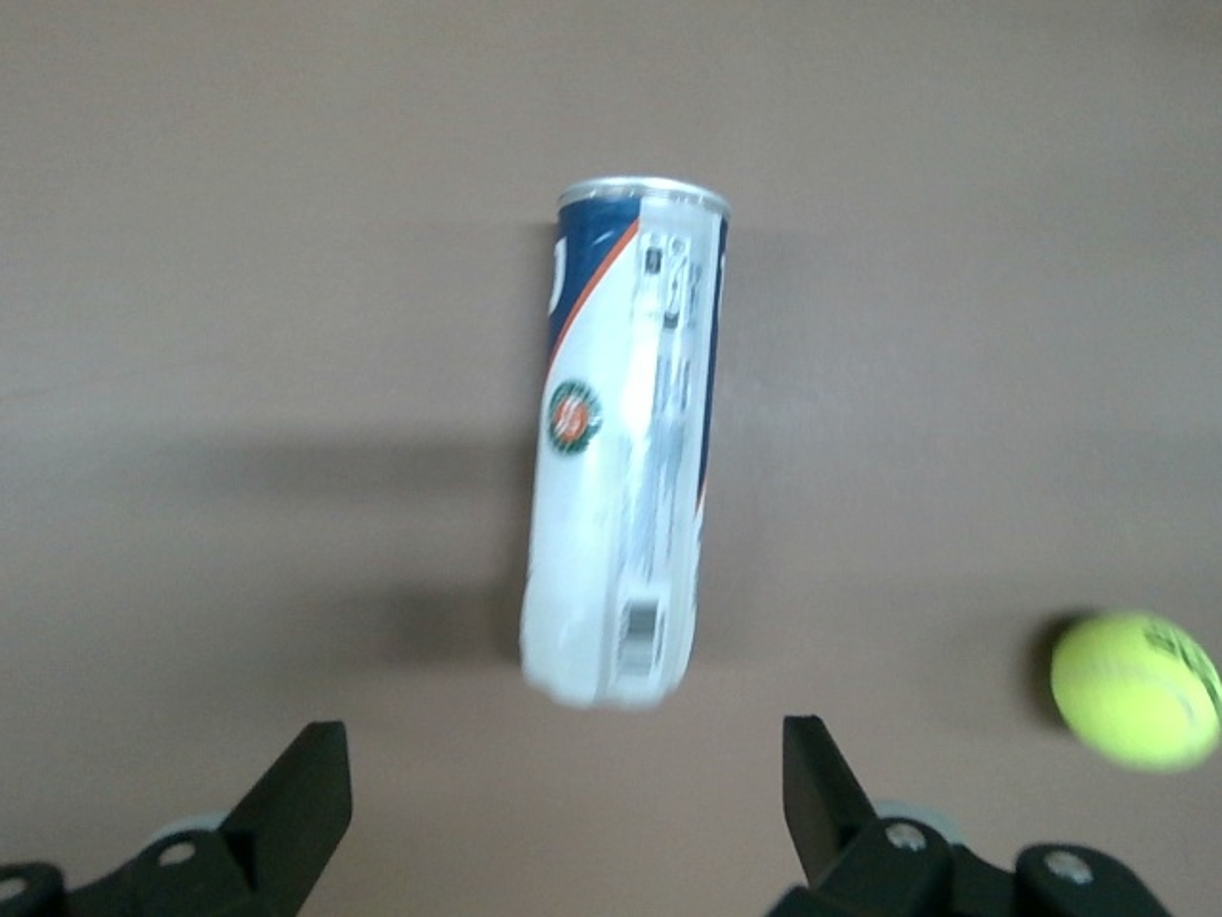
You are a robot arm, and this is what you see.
**Question:** Suppose the image is cut in two down the middle and only the right piece is saved. Is the tennis ball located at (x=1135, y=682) in the saved piece?
**Answer:** yes

**Question:** If you covered the right half of this photo with your hand, would most of the tennis ball still be visible?
**Answer:** no

